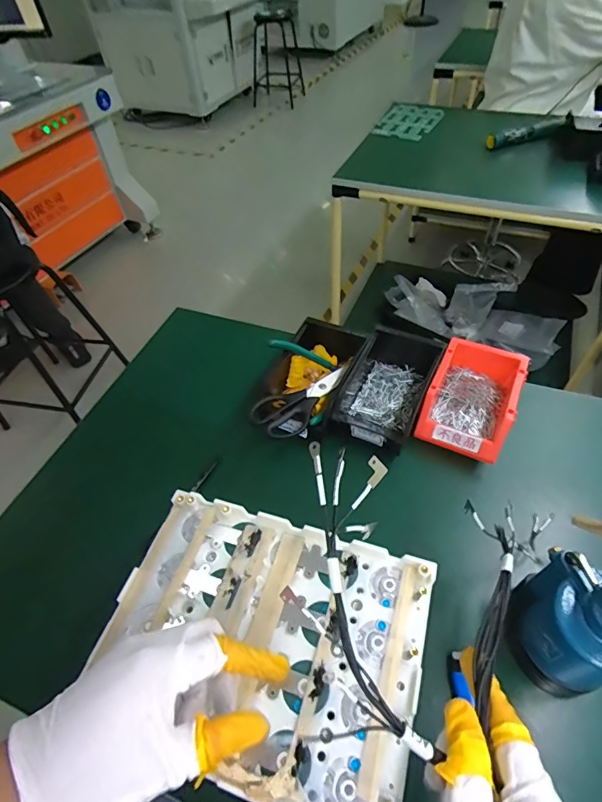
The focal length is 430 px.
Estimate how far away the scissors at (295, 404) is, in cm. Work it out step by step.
Edge pixels: (251, 413), (347, 369)
Physical size parallel to the image plane: about 14.9 cm
Size in the image = sqrt((347 - 251)^2 + (413 - 369)^2) = 106 px
Distance = focal length * physical size / size in the image = 430 * 14.9 / 106 = 60.4 cm
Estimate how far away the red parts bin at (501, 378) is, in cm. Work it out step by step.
Edge pixels: (491, 347), (454, 452)
Physical size parallel to the image plane: about 15.6 cm
Size in the image = sqrt((491 - 454)^2 + (452 - 347)^2) = 111 px
Distance = focal length * physical size / size in the image = 430 * 15.6 / 111 = 60.4 cm
